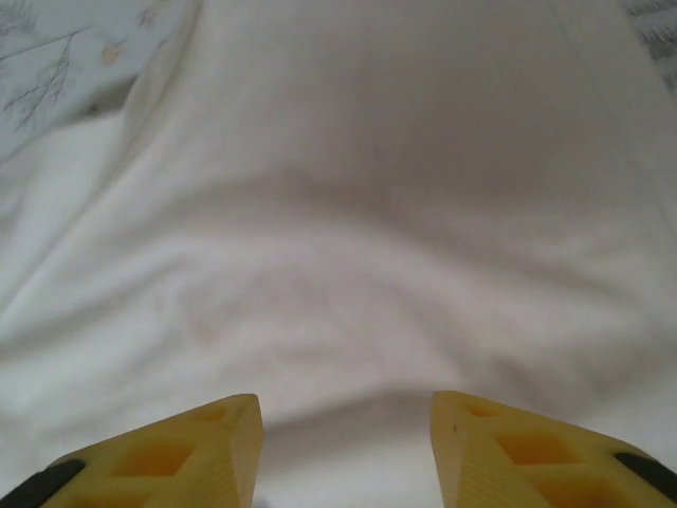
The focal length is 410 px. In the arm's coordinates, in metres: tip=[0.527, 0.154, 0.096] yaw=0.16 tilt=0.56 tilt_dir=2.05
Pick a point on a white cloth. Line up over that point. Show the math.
White cloth: pixel (370, 198)
Spot straight below the gripper: (380, 358)
Error right in the picture ≈ -0.003 m
Error up in the picture ≈ 0.064 m
Picture right, in the arm's axes = (cos(yaw), sin(yaw)) = (cos(0.16), sin(0.16)) = (0.987, 0.159)
Picture up, in the arm's axes = (-sin(yaw), cos(yaw)) = (-0.159, 0.987)
Move = error right × picture right + error up × picture up = -0.003 × (0.987, 0.159) + 0.064 × (-0.159, 0.987) = (-0.013, 0.063) m
Goal = tip + move = (0.527, 0.154) + (-0.013, 0.063) = (0.514, 0.217) m
Distance to move = √((-0.013)² + 0.063²) = 0.064 m
Lined up already (within 0.02 m)? 0.064 ≥ 0.02, so no
